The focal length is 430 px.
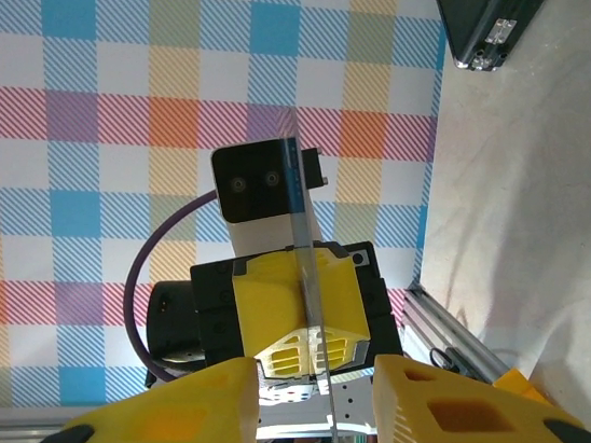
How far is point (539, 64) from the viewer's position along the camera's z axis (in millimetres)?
469

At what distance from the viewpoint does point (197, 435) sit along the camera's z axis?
0.208ft

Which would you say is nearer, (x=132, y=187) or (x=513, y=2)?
(x=513, y=2)

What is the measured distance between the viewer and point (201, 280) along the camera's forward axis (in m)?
0.220

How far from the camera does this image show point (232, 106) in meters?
0.777

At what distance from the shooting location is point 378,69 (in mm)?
789

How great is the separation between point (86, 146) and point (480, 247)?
2.232 feet

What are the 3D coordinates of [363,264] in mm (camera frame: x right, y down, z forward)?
(38, 24, 236)

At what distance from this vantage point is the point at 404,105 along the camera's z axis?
0.806 meters

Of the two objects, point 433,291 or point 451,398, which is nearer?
point 451,398

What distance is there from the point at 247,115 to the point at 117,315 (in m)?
0.459

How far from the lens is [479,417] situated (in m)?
0.070

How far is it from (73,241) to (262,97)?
0.442 meters

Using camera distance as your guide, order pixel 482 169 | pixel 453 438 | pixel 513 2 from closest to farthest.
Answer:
pixel 453 438 → pixel 513 2 → pixel 482 169

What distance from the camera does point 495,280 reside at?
0.540 metres

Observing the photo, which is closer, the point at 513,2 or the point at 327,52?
the point at 513,2

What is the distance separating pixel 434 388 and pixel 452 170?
0.656m

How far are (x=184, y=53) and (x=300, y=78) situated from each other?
0.209 metres

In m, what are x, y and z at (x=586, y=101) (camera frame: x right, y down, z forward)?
(0.282, -0.116, 0.399)

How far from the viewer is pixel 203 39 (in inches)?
29.56

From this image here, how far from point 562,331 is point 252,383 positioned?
44.2 cm

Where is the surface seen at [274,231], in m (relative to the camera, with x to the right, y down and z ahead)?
(-0.011, 0.005, 0.231)

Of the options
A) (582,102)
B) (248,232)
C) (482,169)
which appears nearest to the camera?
(248,232)
